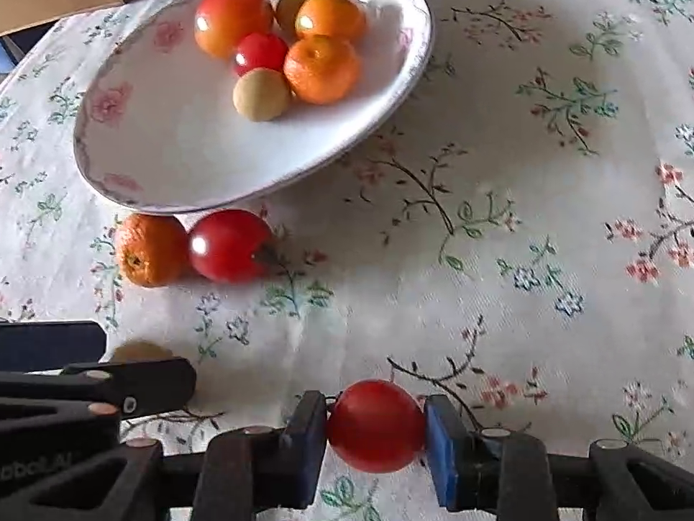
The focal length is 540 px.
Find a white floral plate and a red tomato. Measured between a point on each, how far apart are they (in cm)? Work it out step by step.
White floral plate: at (161, 140), depth ≈ 24.8 cm
Red tomato: at (373, 423), depth ≈ 13.2 cm
Difference across the image ≈ 15.1 cm
Depth difference = 24.8 - 13.2 = 11.6 cm
Straight-line distance = √(difference across the image² + depth difference²) = √(15.1² + 11.6²) = 19.0 cm
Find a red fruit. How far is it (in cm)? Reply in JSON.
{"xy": [261, 50], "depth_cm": 23.8}
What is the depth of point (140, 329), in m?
0.212
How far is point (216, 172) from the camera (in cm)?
23.2
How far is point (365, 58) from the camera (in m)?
0.243
